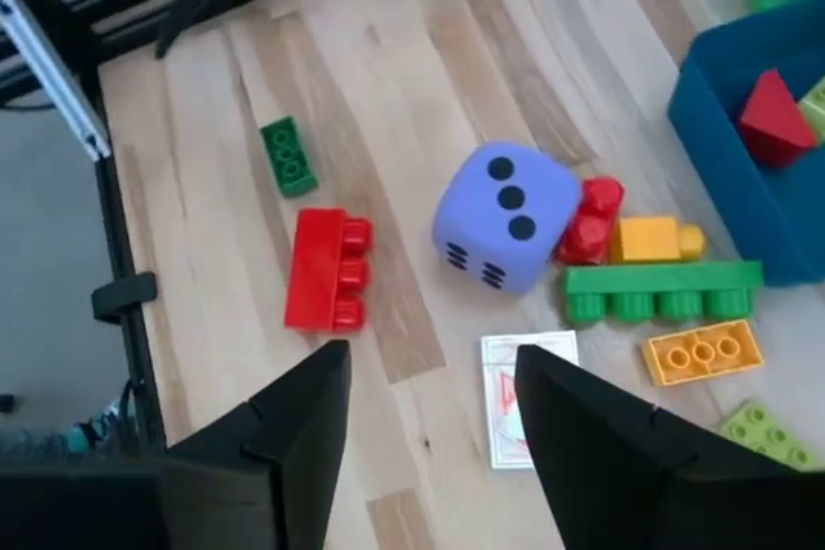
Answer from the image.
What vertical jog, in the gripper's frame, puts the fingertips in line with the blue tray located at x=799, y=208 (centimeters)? down by 2.4
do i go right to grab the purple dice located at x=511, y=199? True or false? True
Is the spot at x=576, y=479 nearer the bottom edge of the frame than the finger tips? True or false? True
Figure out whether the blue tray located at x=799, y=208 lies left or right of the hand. right
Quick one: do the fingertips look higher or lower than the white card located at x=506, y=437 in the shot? Higher
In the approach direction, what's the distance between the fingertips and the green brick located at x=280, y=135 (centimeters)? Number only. 34.1
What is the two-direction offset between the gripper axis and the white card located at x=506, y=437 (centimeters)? right by 7.1 and down by 16.6
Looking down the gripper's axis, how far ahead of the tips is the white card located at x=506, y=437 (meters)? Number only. 0.183
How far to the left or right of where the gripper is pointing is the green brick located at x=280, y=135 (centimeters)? left by 10.1
